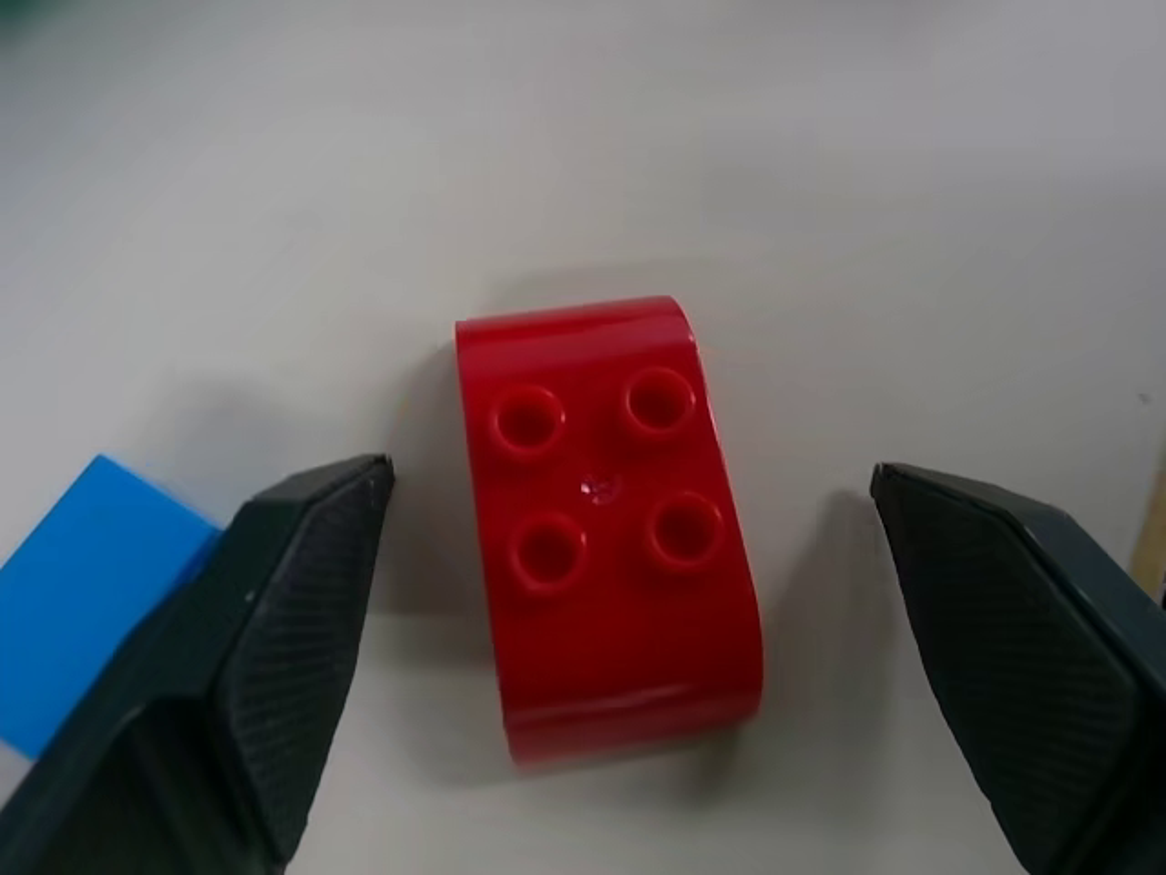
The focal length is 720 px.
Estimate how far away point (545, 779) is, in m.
0.10
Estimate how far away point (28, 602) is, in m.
0.09
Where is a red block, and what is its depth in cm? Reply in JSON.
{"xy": [625, 624], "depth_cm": 8.6}
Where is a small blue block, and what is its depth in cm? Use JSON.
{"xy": [112, 551], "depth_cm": 9.4}
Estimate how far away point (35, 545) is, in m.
0.10
